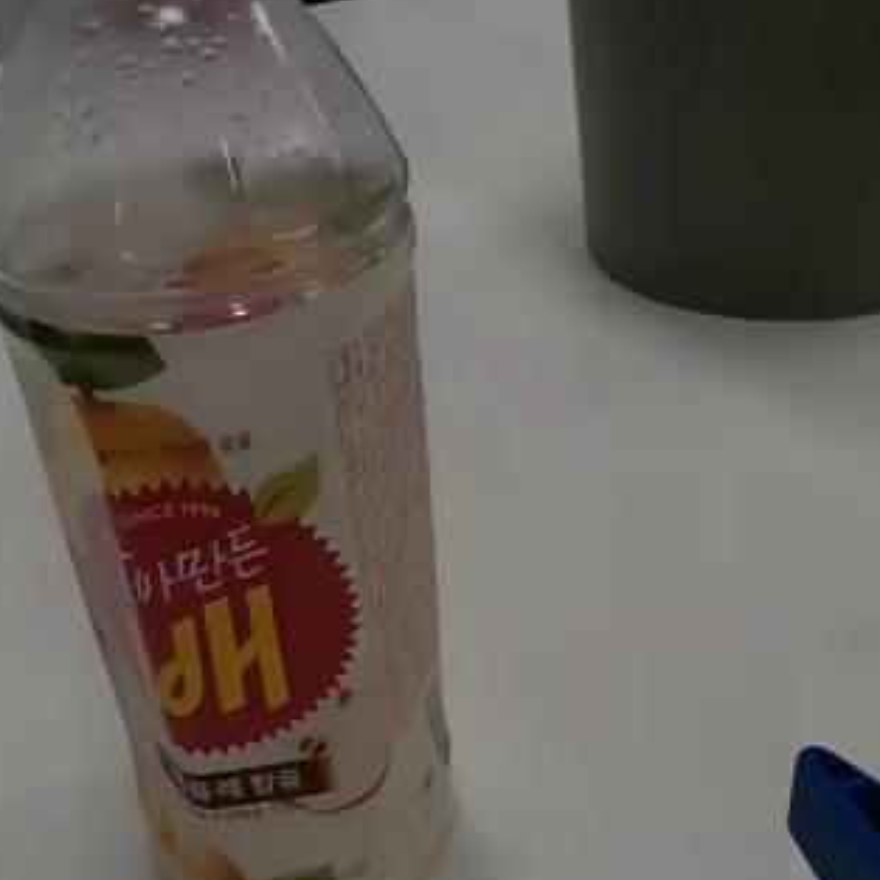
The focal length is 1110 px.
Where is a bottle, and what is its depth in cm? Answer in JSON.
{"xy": [201, 276], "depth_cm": 14.6}
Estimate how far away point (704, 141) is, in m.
0.395
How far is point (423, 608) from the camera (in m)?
0.204
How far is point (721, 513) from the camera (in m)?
0.333
